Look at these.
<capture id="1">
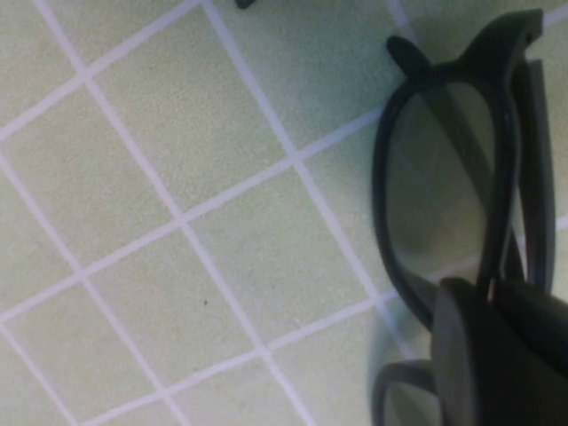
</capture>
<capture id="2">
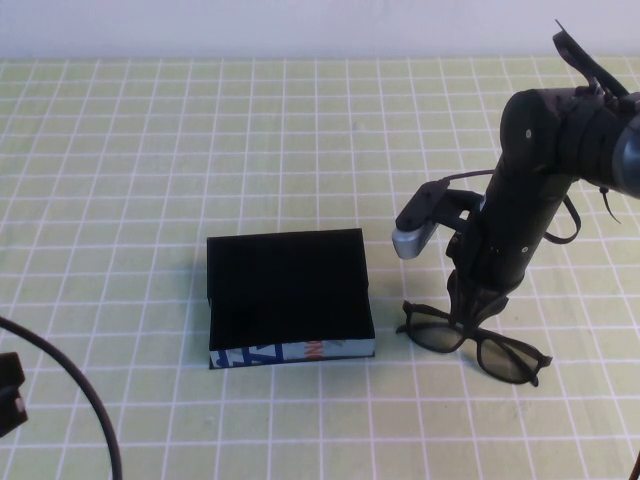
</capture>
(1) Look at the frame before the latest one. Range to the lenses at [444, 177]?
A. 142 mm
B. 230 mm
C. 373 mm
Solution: A
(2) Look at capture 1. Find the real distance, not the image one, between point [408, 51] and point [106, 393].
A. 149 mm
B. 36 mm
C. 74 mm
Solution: A
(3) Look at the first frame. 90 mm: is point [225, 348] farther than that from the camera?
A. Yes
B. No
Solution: A
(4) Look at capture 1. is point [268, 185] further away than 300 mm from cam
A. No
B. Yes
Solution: A
